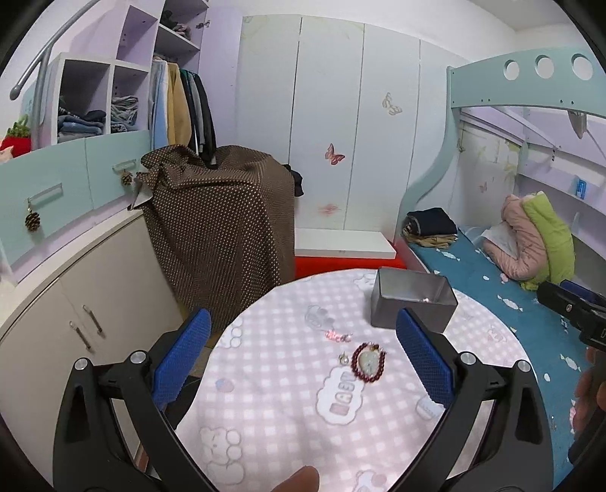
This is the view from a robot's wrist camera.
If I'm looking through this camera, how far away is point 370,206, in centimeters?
approx. 150.0 cm
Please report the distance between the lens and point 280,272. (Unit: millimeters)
approx. 804 mm
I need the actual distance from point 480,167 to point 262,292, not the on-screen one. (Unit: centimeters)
approx. 174.6 cm
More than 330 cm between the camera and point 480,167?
no
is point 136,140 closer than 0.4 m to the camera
no
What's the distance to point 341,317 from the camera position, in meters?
approx. 0.390 m
